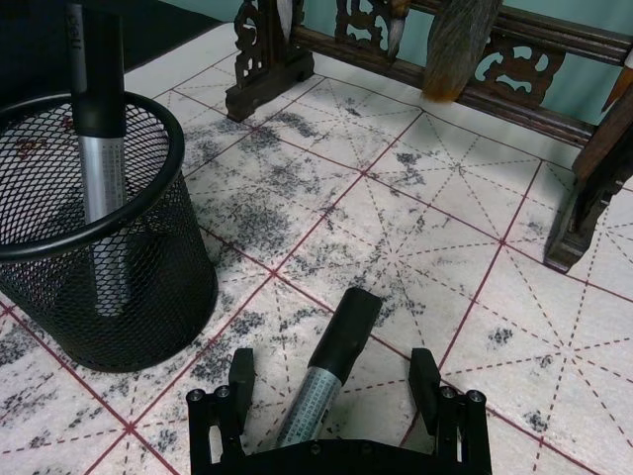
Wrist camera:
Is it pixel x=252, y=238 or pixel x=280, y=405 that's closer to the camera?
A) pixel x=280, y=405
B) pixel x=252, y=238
A

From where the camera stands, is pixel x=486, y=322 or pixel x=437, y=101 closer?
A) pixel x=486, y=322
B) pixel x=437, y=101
A

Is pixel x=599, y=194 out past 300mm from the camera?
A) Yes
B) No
B

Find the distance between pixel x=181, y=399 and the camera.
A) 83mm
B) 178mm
B

